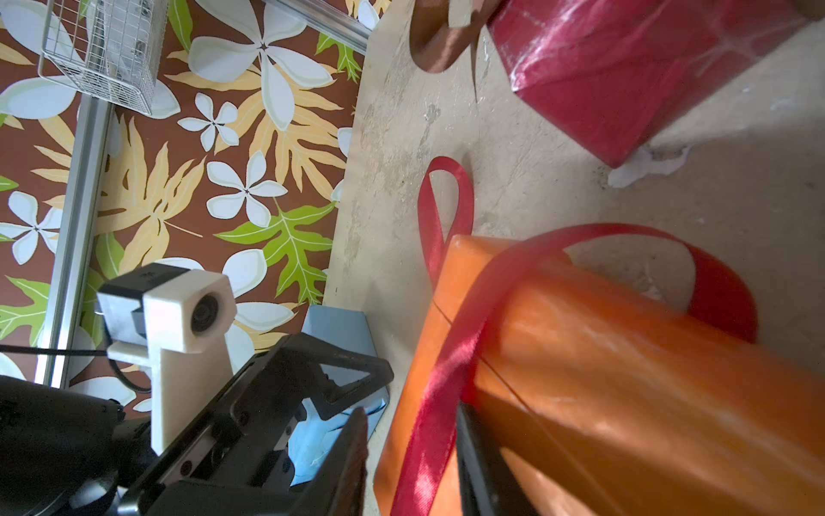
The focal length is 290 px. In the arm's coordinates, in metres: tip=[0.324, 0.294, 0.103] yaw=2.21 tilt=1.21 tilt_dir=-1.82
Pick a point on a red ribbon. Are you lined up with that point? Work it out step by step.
Red ribbon: pixel (723, 305)
Going straight down, the gripper lands at: (428, 421)
Gap right in the image ~ 0.061 m
Gap up in the image ~ 0.037 m
Image right, in the arm's axes = (cos(yaw), sin(yaw)) = (cos(2.21), sin(2.21)) = (-0.597, 0.803)
Image up, in the arm's axes = (-sin(yaw), cos(yaw)) = (-0.803, -0.597)
Move = gap right * image right + gap up * image up = 0.061 * (-0.597, 0.803) + 0.037 * (-0.803, -0.597) = (-0.066, 0.027) m
New position = tip + move = (0.324, 0.294) + (-0.066, 0.027) = (0.258, 0.321) m
Distance to move = sqrt((-0.066)**2 + 0.027**2) = 0.071 m
Lined up (within 0.02 m)? 0.071 >= 0.02, so no
